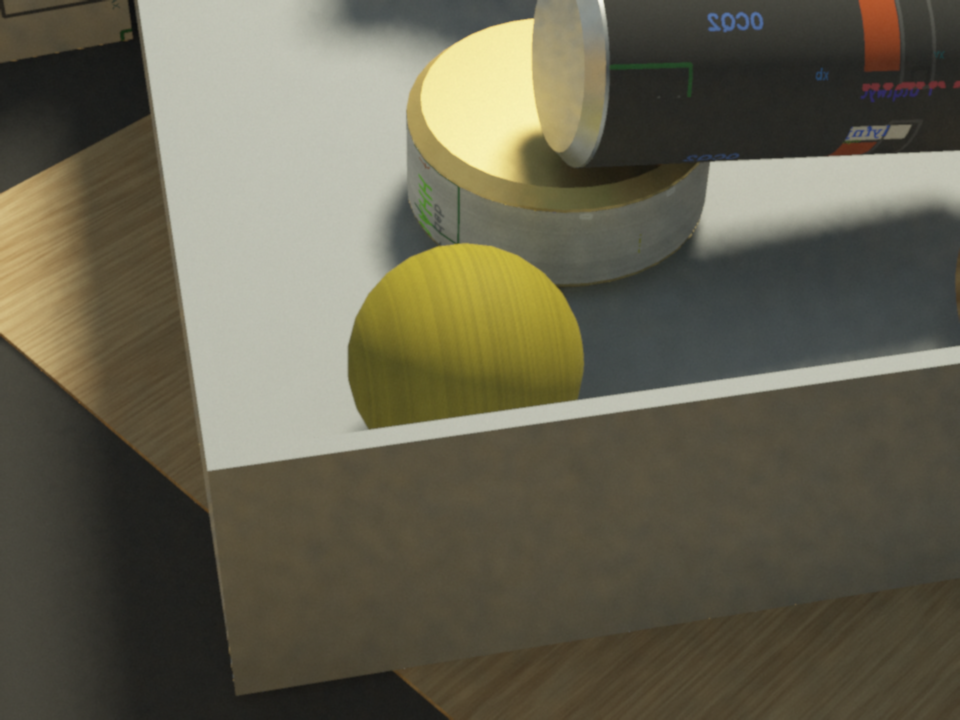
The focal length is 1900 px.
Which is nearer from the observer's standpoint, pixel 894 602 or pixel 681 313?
pixel 894 602

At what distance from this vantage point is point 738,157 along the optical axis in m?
0.49

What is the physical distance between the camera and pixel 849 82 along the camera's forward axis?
0.48 meters

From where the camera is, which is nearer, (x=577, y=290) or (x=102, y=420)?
(x=102, y=420)

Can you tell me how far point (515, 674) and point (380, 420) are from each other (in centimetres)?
6.6

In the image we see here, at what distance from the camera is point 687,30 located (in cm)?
46.3

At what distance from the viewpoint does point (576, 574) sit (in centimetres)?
42.1

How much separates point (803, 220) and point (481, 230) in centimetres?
9.8

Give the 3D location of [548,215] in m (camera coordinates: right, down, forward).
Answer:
(0.018, -0.038, 0.497)

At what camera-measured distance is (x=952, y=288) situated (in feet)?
1.71

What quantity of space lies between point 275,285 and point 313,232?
24 millimetres

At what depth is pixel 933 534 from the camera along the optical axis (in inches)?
17.29

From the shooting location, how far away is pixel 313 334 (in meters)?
0.51

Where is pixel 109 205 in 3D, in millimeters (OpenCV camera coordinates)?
(-106, -44, 546)

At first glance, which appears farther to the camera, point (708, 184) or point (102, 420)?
point (708, 184)

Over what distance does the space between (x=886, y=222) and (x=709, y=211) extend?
0.165ft

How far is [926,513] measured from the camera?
43.3 centimetres
